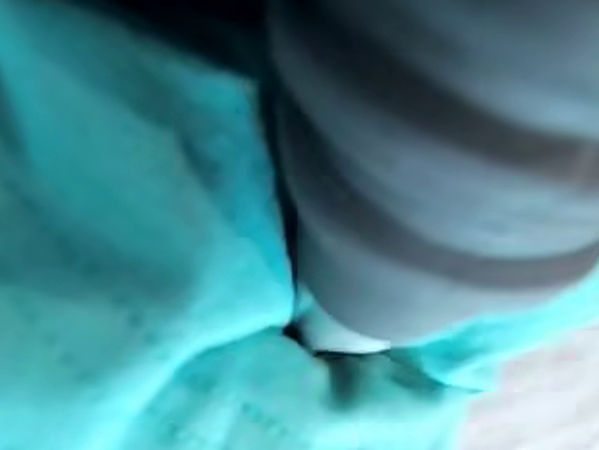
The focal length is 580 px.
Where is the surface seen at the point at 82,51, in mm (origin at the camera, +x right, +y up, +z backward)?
(-33, 26, -88)

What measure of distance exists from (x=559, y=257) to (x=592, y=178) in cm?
1.7

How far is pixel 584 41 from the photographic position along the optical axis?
6.7cm

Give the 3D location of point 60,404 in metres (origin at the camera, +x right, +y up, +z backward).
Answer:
(-0.034, -0.026, -0.080)

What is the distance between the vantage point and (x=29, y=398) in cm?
8.0

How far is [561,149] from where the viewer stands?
0.252 ft

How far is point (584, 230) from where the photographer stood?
9.3cm

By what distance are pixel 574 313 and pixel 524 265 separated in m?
0.035

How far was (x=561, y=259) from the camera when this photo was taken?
3.78 inches

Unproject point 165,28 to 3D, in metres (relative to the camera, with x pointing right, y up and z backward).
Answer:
(-0.020, 0.029, -0.090)

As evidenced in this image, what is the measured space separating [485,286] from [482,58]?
35 mm

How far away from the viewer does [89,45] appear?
8.8cm

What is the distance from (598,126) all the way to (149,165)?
0.060 metres

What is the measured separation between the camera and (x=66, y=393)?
80mm

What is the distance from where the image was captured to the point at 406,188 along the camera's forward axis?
8.3 cm

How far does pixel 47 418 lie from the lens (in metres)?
0.078
